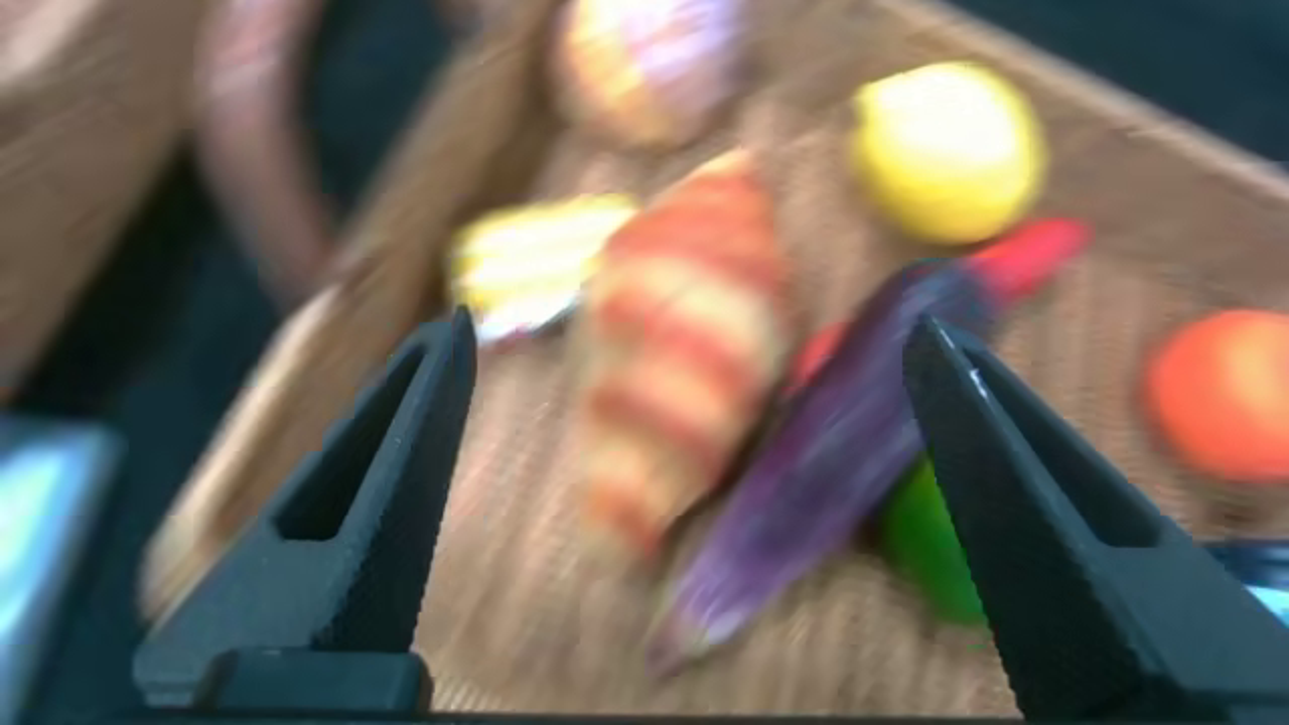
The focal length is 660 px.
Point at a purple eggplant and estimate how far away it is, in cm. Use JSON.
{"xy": [826, 474], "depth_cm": 20.8}
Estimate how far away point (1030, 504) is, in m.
0.090
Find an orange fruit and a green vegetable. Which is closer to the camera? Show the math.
Orange fruit: pixel (1223, 393), depth ≈ 26.3 cm
Green vegetable: pixel (929, 544), depth ≈ 21.8 cm
Depths: 21.8 < 26.3
Answer: green vegetable
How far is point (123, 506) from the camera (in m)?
0.211
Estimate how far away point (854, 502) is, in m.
0.210
